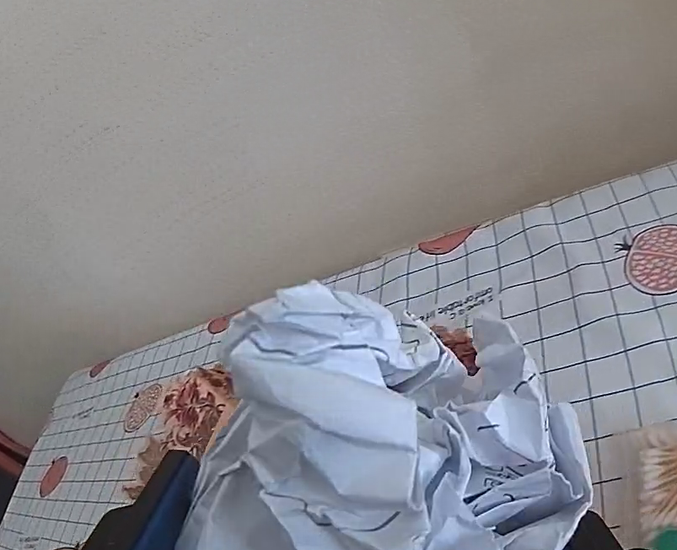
The range from the camera to point <178, 442> is 337mm.
The distance from the camera to point <569, 3> is 374mm.
Relative to the camera, point <44, 117> sits at a depth of 550mm.
Seen from the camera, point <565, 484> lies at a depth of 77mm.
The range from the camera to point <397, 468> is 71mm.
Point <225, 498> has a depth from the camera of 85mm.
The camera's distance to point <466, 478> comes out to 75mm.
